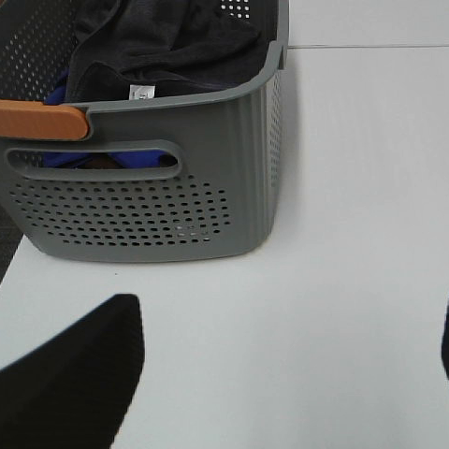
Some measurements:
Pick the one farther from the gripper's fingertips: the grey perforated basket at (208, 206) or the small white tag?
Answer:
the small white tag
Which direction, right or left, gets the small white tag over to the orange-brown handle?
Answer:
left
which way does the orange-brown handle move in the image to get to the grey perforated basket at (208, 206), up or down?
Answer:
down
